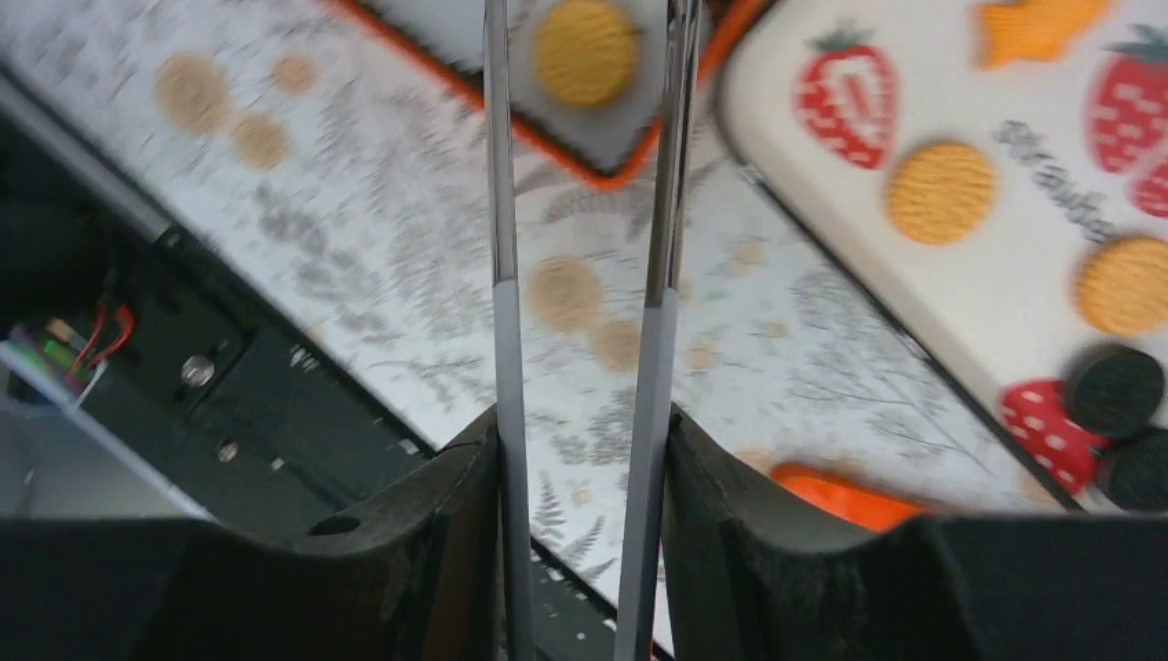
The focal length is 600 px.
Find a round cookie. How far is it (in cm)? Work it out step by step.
Pixel: (942, 186)
Edges: (902, 232), (980, 153)
Size in pixels = sqrt((980 - 902)^2 + (232 - 153)^2) = 111 px
Physical size ≈ 5.1 cm
Depth = focal length * physical size / size in pixels = 600 * 5.1 / 111 = 27.6 cm
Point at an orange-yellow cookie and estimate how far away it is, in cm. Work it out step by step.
Pixel: (1121, 289)
Edges: (1121, 238), (1121, 335)
Size in pixels = 335 - 238 = 97 px
Physical size ≈ 4.7 cm
Depth = focal length * physical size / size in pixels = 600 * 4.7 / 97 = 29.1 cm
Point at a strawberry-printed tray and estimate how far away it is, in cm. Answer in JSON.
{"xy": [861, 83], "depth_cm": 28.3}
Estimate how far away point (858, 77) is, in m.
0.283
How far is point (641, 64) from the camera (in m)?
0.283
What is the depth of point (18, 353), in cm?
33.7
